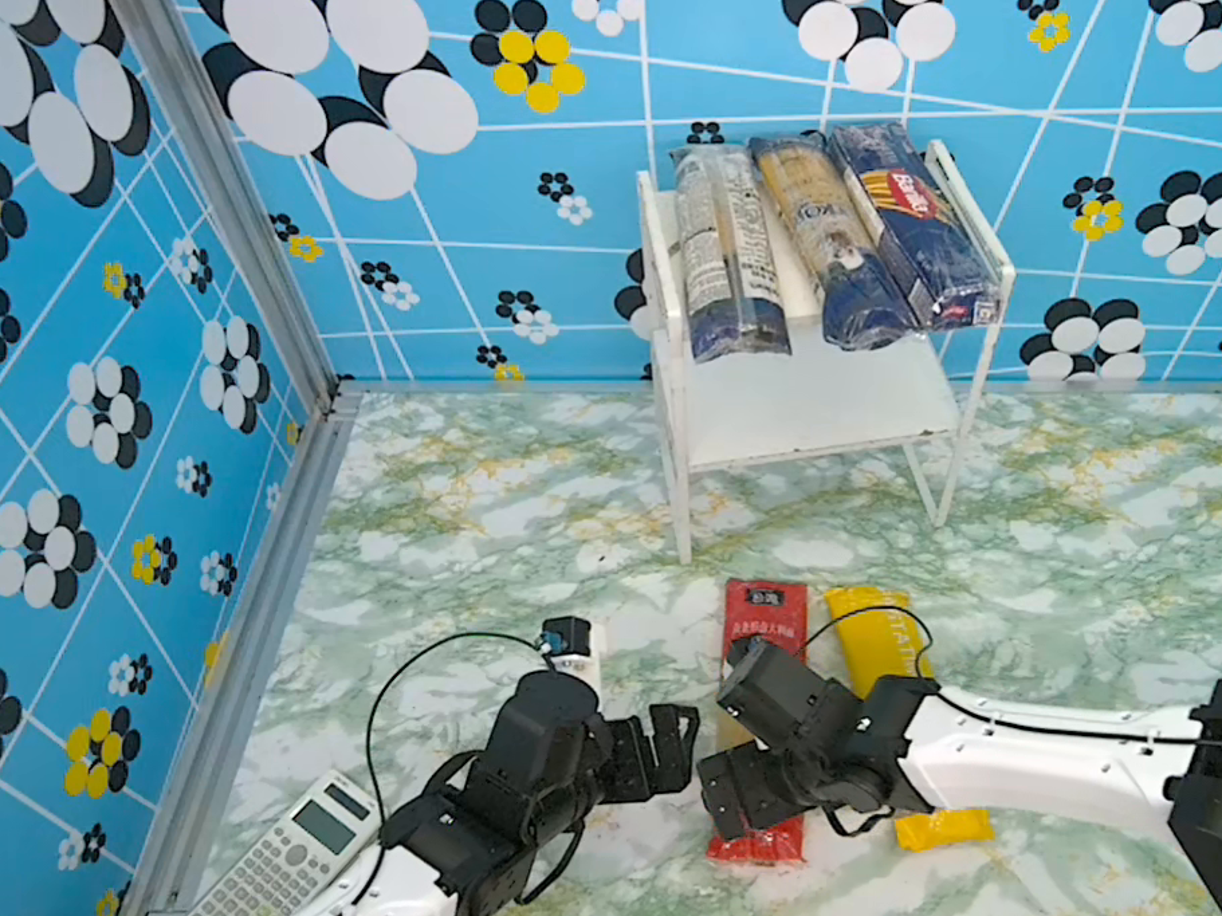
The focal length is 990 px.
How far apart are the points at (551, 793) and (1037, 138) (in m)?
0.787
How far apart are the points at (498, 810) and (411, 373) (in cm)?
75.4
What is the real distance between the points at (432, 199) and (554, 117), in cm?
17.3
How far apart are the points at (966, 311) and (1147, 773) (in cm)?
40.6
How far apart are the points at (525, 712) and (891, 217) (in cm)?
50.6
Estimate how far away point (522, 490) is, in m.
1.135
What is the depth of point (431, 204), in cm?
107.2
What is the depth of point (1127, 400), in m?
1.215
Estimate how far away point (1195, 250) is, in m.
1.118
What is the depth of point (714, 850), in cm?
85.1
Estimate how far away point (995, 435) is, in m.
1.181
